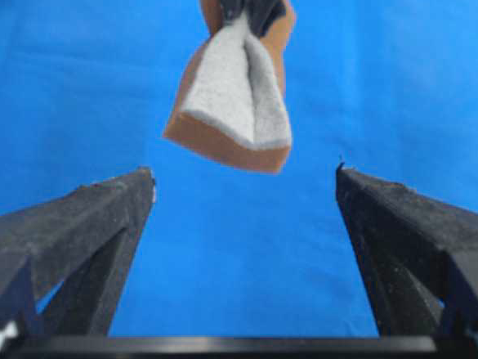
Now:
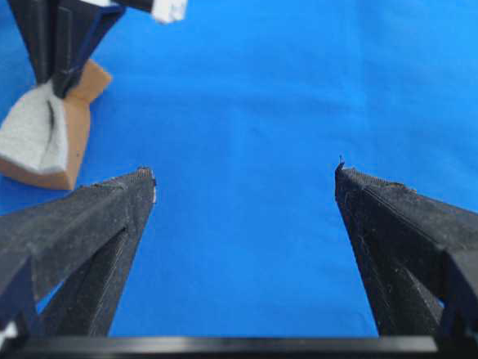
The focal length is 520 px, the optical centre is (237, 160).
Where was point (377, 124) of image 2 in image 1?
[372, 127]
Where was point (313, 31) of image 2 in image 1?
[311, 28]
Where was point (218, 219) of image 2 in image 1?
[209, 219]
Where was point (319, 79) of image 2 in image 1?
[315, 79]
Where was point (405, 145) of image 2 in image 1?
[400, 149]
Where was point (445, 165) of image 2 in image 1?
[439, 172]
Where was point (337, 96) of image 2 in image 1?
[334, 97]
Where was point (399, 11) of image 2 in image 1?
[399, 12]
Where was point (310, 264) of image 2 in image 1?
[301, 268]
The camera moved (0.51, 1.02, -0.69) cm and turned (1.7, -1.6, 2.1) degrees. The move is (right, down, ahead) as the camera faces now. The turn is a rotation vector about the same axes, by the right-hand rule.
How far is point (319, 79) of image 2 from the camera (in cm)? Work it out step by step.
In image 1: (315, 79)
Lens distortion: small
Corrected for the turn = (315, 79) rotated by (-1.7, 1.6, -2.1) degrees = (327, 91)
Parallax in y = 91 − 79 = 12 px
Pixels from centre = 91 − 160 = -69 px
Depth = (focal length × move down − pixels from centre × move ahead) / parallax = (520 × 1.02 − (-69) × (-0.69)) / 12 = (530.4 − 47.61) / 12 = 482.79 / 12 = 40.2 cm
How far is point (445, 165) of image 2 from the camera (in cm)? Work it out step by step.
In image 1: (439, 172)
Lens distortion: small
Corrected for the turn = (439, 172) rotated by (-1.7, 1.6, -2.1) degrees = (457, 180)
Parallax in y = 180 − 165 = 15 px
Pixels from centre = 180 − 160 = 20 px
Depth = (focal length × move down − pixels from centre × move ahead) / parallax = (520 × 1.02 − 20 × (-0.69)) / 15 = (530.4 − (-13.8)) / 15 = 544.2 / 15 = 36.3 cm
